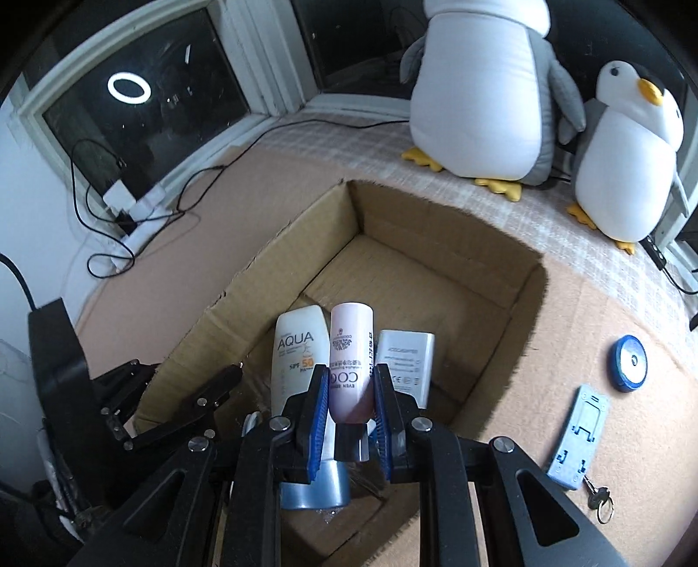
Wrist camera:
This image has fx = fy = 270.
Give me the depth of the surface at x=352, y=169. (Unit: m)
0.306 m
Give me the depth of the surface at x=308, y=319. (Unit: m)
0.193 m
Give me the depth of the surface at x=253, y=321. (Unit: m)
0.200 m
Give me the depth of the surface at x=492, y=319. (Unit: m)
0.179 m
